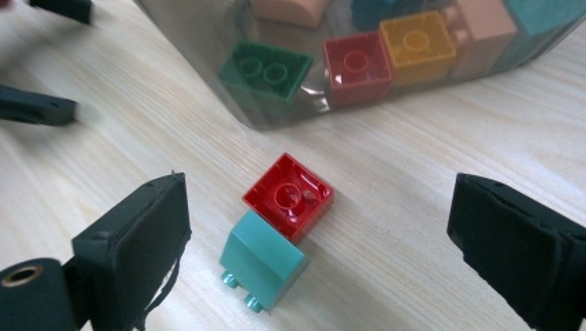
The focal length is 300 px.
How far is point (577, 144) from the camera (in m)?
0.155
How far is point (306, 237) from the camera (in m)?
0.156
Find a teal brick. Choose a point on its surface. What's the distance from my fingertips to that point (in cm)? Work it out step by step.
Where the fingertips would meet: pixel (316, 182), depth ~ 11.2 cm
Teal brick: pixel (263, 261), depth ~ 12.4 cm
Forward = object depth - fingertip depth = 12.4 - 11.2 = 1.2 cm
Right of the fingertips ~ -2.1 cm
Down from the fingertips ~ 3.3 cm
Straight-line distance = sqrt(forward**2 + right**2 + down**2) = sqrt(1.2**2 + (-2.1)**2 + 3.3**2) = 4.1 cm
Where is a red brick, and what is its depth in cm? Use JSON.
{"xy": [289, 195], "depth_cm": 14.9}
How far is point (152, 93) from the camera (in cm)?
20.8
